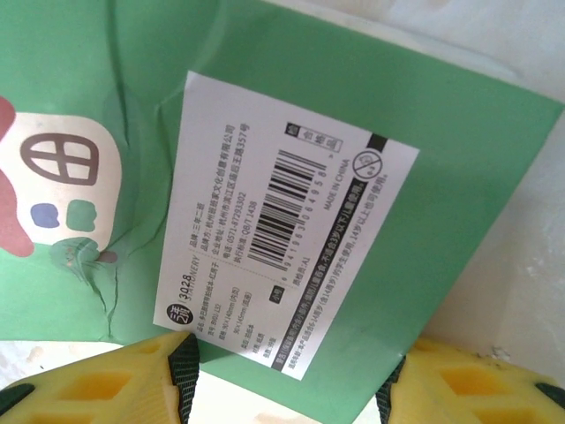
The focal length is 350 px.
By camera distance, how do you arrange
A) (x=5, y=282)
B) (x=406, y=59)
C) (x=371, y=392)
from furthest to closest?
(x=5, y=282) → (x=371, y=392) → (x=406, y=59)

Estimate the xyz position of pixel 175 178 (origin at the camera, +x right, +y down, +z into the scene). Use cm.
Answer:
(-2.2, -0.8, 7.1)

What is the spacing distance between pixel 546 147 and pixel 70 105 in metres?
0.093

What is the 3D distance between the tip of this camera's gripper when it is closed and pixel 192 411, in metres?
0.068

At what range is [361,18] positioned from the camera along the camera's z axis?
6.6 cm

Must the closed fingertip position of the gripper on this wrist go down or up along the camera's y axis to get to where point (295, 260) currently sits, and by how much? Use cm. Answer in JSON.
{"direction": "up", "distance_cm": 2.6}

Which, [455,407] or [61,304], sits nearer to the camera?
[455,407]

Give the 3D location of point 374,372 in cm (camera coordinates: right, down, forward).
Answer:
(2.1, 3.5, 7.8)

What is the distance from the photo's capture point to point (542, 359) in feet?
0.251

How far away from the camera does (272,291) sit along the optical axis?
0.250ft

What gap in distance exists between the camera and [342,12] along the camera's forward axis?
0.219 ft

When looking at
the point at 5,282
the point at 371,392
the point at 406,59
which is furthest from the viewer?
the point at 5,282

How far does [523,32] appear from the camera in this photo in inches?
2.29

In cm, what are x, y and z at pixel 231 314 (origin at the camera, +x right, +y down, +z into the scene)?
(-1.2, 2.3, 8.2)

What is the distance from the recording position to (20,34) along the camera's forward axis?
0.068m

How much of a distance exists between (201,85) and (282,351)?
0.200ft

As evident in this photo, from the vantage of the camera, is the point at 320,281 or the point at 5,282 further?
the point at 5,282

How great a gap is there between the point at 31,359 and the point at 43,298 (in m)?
0.100

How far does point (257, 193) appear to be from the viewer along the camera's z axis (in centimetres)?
6.8

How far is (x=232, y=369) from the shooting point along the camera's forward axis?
3.54 inches

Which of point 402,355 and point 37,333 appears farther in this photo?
point 37,333

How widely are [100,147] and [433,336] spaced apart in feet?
0.290

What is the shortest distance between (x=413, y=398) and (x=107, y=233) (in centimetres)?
7.6

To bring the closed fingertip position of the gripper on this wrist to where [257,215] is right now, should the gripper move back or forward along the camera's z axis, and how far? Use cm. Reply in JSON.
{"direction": "back", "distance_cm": 2.4}

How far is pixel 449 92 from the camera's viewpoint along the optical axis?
0.181 ft

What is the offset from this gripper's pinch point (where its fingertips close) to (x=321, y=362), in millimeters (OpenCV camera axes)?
(9, -1, -12)
